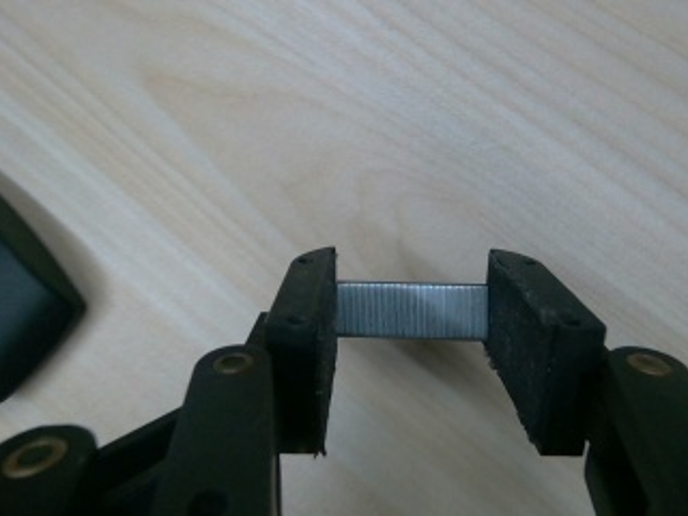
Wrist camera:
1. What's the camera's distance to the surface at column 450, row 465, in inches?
5 inches.
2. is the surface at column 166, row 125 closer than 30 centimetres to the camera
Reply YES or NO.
YES
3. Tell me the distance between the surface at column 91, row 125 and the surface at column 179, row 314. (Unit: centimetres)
My estimate is 7 centimetres.
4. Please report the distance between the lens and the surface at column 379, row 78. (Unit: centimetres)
Estimated at 14 centimetres.
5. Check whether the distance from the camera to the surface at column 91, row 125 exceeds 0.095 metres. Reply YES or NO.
YES
